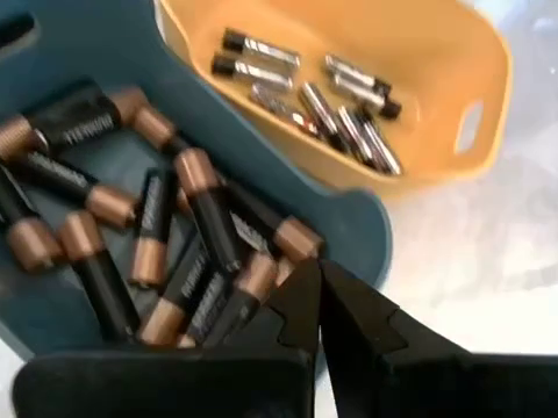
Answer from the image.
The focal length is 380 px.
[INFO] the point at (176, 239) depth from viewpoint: 15.7 cm.
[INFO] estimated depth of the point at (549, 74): 30.0 cm.
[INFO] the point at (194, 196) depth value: 14.9 cm.
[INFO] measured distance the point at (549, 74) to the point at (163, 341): 34.2 cm.
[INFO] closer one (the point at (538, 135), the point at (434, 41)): The point at (434, 41).
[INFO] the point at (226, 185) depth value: 16.6 cm.
